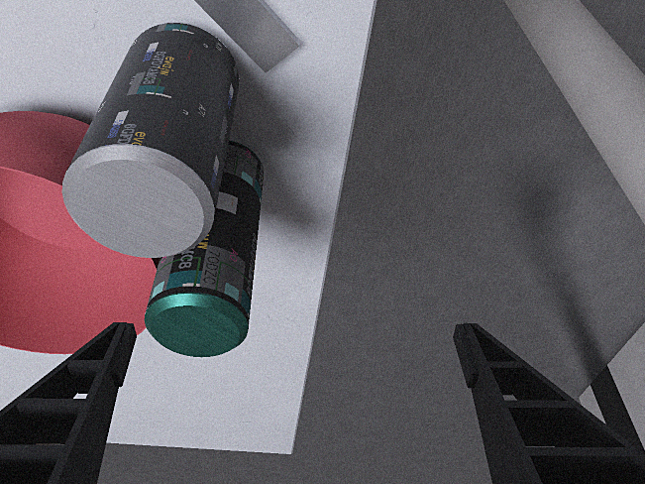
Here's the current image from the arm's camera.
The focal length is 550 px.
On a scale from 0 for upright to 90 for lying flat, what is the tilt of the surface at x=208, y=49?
0°

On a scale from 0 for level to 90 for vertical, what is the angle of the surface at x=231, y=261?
90°

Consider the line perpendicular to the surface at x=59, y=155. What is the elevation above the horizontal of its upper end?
4°

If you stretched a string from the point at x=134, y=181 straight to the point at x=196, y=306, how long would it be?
2.8 inches

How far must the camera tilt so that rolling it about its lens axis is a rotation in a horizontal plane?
46°

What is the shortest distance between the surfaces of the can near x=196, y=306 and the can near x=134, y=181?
0.6 inches

